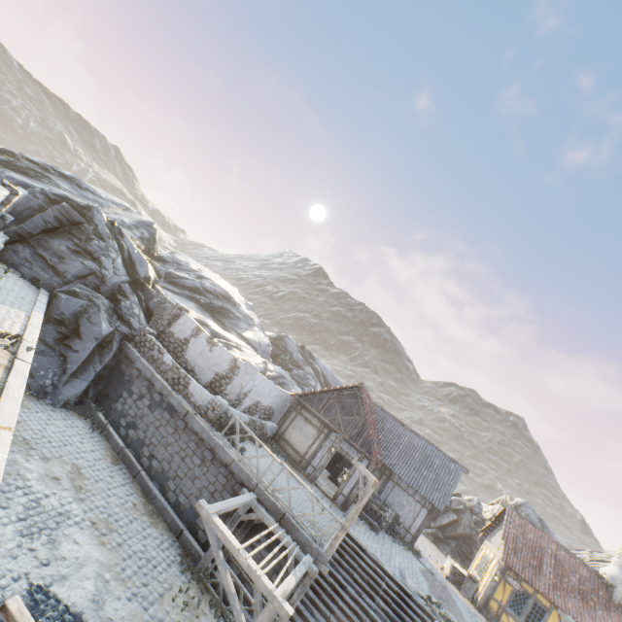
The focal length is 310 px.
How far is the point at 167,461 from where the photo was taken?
13.3m

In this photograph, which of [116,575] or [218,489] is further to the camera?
[218,489]

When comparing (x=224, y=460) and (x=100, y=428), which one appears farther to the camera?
(x=100, y=428)

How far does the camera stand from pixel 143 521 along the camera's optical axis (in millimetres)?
11305

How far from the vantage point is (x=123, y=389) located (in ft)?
50.4

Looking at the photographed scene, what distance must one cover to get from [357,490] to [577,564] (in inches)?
586

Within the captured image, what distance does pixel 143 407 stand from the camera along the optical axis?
14719mm

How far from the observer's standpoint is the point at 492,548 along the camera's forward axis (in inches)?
785

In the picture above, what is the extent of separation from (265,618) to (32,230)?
19.0 metres

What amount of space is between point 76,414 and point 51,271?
23.0ft

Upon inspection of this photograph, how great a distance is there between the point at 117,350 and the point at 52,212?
25.4ft

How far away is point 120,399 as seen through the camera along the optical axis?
49.5 feet

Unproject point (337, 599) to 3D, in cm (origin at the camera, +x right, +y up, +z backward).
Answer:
(101, -1091, -1177)

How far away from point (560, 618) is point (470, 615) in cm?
549

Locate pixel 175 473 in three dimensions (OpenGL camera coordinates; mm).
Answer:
(-5657, -6792, -12977)

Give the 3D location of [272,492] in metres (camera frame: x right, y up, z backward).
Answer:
(-1.47, -6.93, -11.90)

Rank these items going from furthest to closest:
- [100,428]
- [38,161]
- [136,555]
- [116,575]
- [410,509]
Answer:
[38,161] → [410,509] → [100,428] → [136,555] → [116,575]

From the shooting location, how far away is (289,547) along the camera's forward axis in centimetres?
995

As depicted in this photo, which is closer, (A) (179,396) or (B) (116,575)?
(B) (116,575)

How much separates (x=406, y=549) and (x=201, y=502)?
15467mm

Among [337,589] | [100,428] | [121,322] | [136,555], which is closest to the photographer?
[136,555]

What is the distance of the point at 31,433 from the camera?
446 inches

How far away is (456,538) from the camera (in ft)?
85.3
